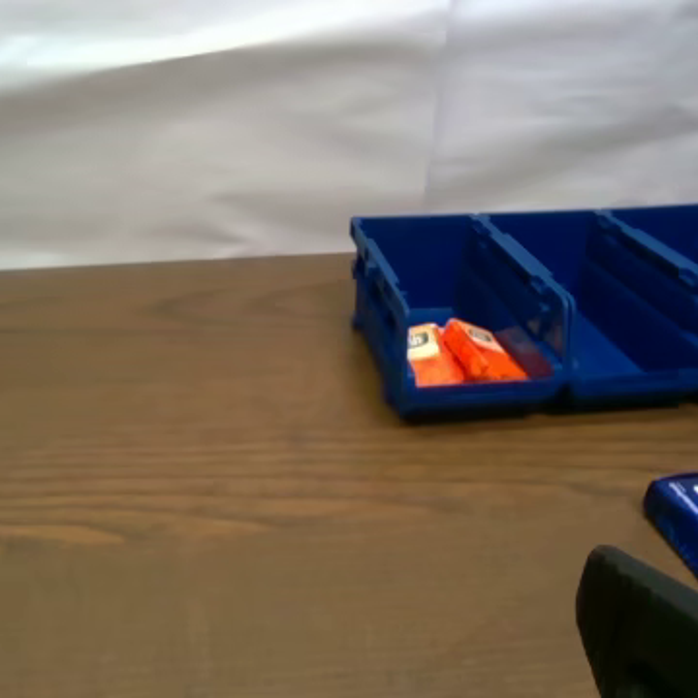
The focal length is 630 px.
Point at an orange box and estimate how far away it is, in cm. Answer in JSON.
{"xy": [472, 342], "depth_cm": 39.3}
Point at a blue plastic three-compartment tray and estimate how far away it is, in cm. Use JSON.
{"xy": [652, 303], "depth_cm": 41.9}
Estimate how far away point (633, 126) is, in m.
0.56
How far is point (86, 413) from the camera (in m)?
0.41
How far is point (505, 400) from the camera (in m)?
0.37
